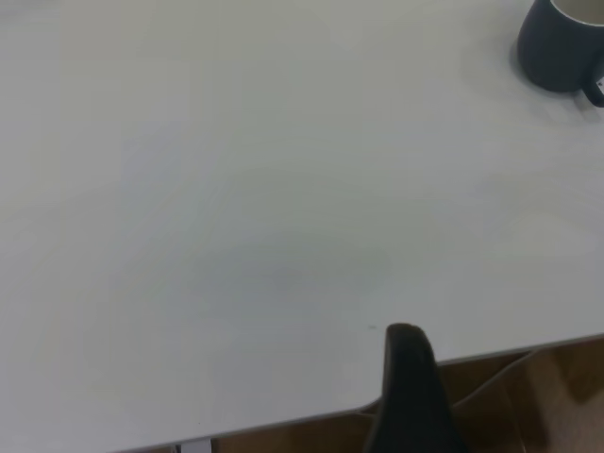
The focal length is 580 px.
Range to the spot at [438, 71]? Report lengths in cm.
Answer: 58.7
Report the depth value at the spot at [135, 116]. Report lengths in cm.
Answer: 56.7
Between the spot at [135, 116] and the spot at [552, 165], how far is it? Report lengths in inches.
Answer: 15.6
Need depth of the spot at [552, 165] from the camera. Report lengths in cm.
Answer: 53.4
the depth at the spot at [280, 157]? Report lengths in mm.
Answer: 544
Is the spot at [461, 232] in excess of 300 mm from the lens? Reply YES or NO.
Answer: YES
